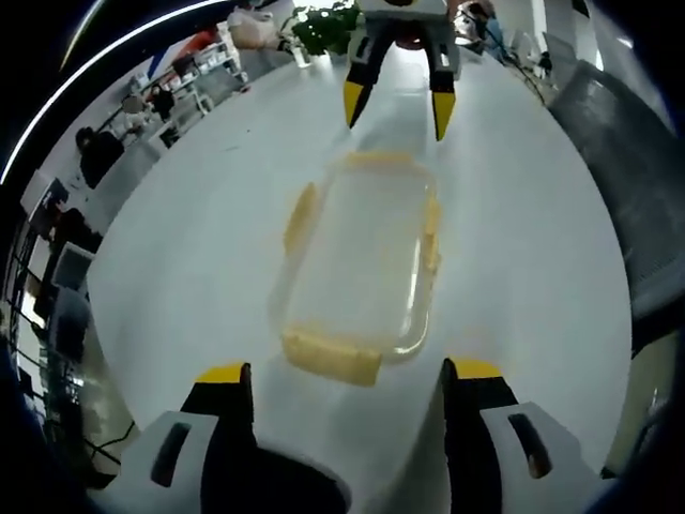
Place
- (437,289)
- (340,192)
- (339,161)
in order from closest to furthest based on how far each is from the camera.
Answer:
1. (437,289)
2. (340,192)
3. (339,161)

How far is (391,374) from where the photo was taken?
0.124m

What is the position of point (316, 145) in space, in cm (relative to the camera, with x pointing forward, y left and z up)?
(27.4, 4.3, 15.0)

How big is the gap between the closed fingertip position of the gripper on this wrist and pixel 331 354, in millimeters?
20

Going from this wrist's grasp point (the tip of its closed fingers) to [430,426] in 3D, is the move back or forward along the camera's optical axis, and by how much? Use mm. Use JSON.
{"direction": "back", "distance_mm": 23}

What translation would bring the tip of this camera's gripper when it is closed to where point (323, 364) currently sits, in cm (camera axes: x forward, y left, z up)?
(1.2, 1.3, -1.8)

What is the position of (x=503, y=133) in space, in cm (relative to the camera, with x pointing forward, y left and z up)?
(22.0, -21.0, 16.9)

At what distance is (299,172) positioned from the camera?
0.248 meters

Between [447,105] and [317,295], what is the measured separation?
0.206 meters

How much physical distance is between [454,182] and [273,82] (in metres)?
0.866

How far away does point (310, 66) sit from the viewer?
0.684 metres

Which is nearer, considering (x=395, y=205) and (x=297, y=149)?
(x=395, y=205)

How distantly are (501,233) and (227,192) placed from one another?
1.050ft

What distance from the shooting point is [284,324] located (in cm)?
15.7

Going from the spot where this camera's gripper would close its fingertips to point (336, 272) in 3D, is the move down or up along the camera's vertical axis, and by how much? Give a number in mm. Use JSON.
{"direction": "up", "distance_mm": 40}

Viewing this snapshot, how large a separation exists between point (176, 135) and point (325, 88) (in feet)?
8.813

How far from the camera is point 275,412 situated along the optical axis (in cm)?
12.3

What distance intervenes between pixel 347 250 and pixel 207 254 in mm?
160

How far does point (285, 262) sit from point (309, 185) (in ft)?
0.305

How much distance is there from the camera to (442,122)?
17.5 centimetres

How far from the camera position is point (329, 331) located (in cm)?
14.7

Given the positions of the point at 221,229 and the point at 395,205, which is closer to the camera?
the point at 395,205

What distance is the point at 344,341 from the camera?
14.2cm

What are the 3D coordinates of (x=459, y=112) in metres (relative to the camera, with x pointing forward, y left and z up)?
(0.260, -0.167, 0.218)

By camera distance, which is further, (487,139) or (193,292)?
(487,139)

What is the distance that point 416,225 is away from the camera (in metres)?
0.175

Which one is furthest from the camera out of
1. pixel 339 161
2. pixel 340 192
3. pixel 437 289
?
pixel 339 161
